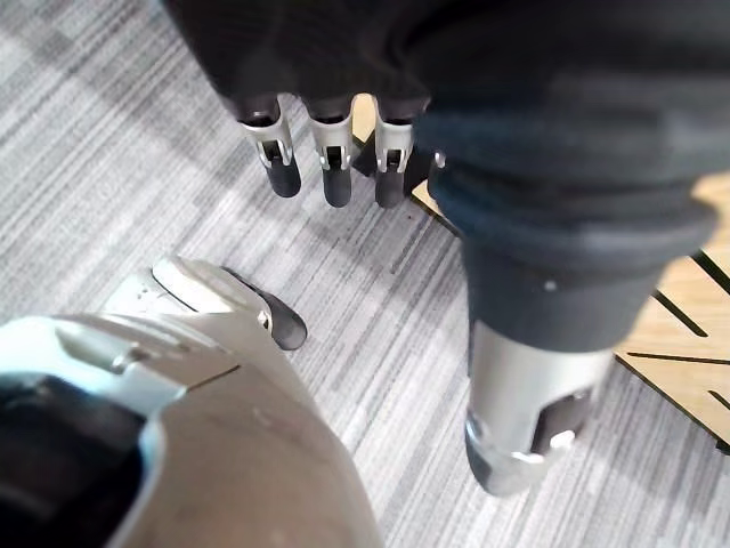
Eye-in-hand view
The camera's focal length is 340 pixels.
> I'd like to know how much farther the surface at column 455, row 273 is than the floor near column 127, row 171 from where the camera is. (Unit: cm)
Just about 12.7 centimeters.
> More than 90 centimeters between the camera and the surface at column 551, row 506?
No
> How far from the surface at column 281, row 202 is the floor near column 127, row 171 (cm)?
They're about 22.3 centimeters apart.
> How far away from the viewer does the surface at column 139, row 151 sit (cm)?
Close to 52.1 centimeters.
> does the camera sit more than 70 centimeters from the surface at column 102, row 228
No
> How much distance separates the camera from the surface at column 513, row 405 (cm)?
I'd estimate 7.5 centimeters.
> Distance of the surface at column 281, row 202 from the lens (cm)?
Roughly 56.9 centimeters.
